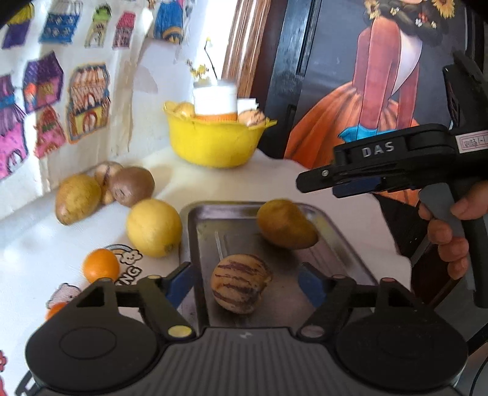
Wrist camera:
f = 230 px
[request] Which is nearest the camera out of the striped fruit at (239, 279) and the yellow bowl? Reply in plain English.
[reply] Comparing the striped fruit at (239, 279) with the yellow bowl, the nearer to the camera is the striped fruit.
[request] Determine the physical width of the striped fruit at (239, 279). Reply in plain English.
[reply] Side to side, the width of the striped fruit at (239, 279) is about 4.0cm.
[request] Estimate, in the real 3D scene, the distance from the yellow bowl at (206, 143) to the metal tray at (217, 230). Reply in plain English.
[reply] The 3D distance between the yellow bowl at (206, 143) and the metal tray at (217, 230) comes to 16.1cm.
